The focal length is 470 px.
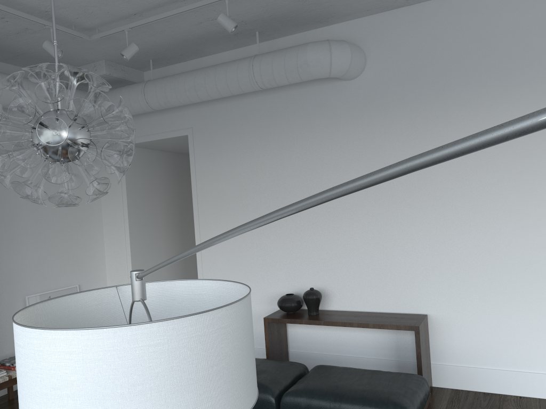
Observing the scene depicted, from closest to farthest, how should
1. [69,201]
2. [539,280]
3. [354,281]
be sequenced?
[69,201], [539,280], [354,281]

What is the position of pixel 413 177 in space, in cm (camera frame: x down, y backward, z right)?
(-23, -402, 119)

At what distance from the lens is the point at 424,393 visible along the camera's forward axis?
296cm

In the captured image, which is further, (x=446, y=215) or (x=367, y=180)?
(x=446, y=215)

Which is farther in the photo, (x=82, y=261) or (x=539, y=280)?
(x=82, y=261)

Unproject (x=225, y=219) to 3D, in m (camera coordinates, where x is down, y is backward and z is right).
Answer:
(0.16, -4.90, -0.49)

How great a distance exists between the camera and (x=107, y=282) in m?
5.70

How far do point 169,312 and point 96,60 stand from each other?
4.39m

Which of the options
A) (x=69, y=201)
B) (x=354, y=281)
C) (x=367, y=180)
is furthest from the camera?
(x=354, y=281)

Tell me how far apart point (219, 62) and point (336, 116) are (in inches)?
56.2

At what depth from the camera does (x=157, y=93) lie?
15.5 ft

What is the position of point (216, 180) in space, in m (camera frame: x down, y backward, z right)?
(-0.25, -4.94, -0.59)

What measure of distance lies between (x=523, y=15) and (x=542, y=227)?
162 centimetres

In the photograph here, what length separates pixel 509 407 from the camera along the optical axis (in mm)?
3508

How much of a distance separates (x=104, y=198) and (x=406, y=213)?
11.7 feet

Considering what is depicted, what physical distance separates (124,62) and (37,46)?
0.87 metres

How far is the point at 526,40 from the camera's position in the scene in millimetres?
3604

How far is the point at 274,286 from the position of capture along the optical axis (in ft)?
15.3

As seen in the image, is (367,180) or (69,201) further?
(69,201)

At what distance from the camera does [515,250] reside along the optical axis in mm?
3685

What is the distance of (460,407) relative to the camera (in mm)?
3574

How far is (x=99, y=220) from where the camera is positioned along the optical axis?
566cm

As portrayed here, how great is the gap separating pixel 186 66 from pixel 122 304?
436 centimetres
